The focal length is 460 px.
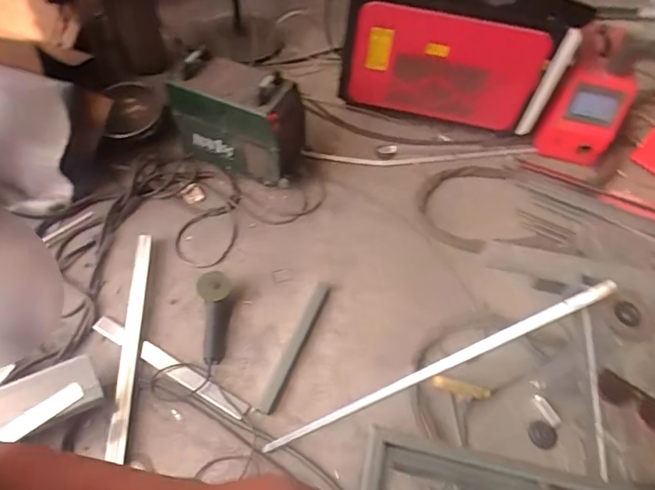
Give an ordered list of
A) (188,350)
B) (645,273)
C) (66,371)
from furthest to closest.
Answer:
(188,350) > (66,371) > (645,273)

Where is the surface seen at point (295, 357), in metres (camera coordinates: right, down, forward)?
(-0.110, 0.384, 1.557)

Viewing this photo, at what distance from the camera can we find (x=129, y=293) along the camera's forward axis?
1734mm

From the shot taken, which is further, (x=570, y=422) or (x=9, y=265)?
(x=9, y=265)

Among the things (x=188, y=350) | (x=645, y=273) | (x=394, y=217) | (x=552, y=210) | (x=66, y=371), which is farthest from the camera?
(x=394, y=217)

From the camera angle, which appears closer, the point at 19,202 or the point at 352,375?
the point at 352,375

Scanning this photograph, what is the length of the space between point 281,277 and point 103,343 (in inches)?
26.49

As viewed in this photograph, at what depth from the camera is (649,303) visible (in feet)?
3.042

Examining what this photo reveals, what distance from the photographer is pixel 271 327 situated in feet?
5.295

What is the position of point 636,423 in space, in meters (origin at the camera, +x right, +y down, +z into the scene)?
(0.525, 0.303, 0.784)

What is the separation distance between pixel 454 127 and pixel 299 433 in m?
1.629

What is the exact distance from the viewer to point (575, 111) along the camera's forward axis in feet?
6.924

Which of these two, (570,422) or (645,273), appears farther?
(570,422)

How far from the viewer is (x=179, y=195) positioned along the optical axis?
6.611ft

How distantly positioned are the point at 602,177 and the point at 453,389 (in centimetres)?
146.6

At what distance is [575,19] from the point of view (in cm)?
183.0

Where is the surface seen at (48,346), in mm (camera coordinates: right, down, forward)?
(-964, 351, 1576)

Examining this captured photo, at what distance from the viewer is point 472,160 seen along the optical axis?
218.6 centimetres

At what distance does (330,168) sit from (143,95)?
1038mm

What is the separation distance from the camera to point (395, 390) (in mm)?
1123

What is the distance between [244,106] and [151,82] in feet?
2.766

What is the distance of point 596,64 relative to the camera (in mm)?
2332

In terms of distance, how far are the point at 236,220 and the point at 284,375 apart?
71.8 cm
